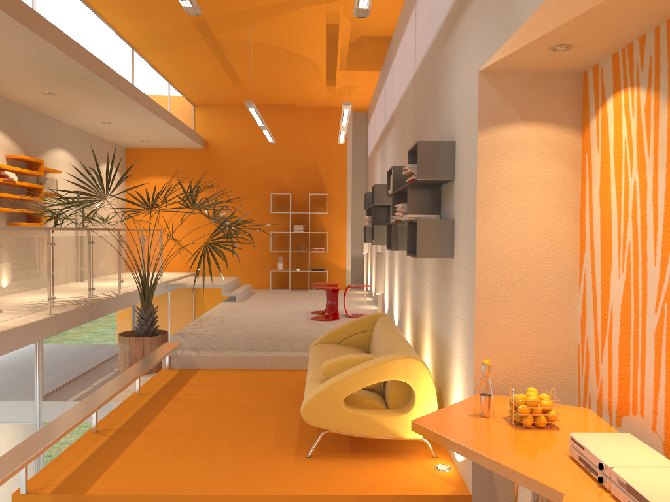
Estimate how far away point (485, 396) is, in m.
2.858
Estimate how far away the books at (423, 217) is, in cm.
413.0
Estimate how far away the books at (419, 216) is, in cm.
414.2
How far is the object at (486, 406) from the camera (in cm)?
291.7
